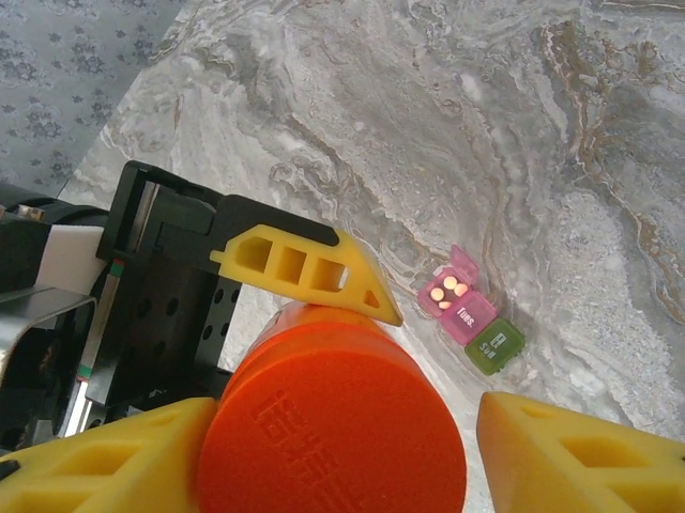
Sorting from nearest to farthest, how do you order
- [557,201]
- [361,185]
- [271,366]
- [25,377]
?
[271,366] → [25,377] → [557,201] → [361,185]

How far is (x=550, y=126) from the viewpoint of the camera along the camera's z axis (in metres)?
0.357

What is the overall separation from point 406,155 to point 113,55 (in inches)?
19.74

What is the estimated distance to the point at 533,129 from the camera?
0.362 m

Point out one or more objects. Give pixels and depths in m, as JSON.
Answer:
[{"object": "containers", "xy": [471, 319], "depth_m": 0.330}, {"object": "cap", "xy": [332, 428], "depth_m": 0.073}, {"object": "worktop", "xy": [535, 128], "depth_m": 0.362}]

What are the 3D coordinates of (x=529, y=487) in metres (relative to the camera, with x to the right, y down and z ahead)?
(0.031, 0.039, 0.070)

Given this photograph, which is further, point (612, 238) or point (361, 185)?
point (361, 185)

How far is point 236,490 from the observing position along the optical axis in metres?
0.073

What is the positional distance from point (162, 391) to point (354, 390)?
10.9 centimetres

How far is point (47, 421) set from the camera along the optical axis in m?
0.126

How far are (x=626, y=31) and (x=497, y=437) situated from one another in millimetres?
405

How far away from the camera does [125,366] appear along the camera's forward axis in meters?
0.135

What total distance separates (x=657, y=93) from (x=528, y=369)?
243 millimetres

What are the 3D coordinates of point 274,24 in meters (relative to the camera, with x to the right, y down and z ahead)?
(-0.085, -0.286, 0.508)

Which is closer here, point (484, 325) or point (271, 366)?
point (271, 366)

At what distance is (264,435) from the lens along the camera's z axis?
7.3 cm

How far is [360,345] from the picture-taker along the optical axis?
0.079 metres

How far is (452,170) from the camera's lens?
38.4 centimetres
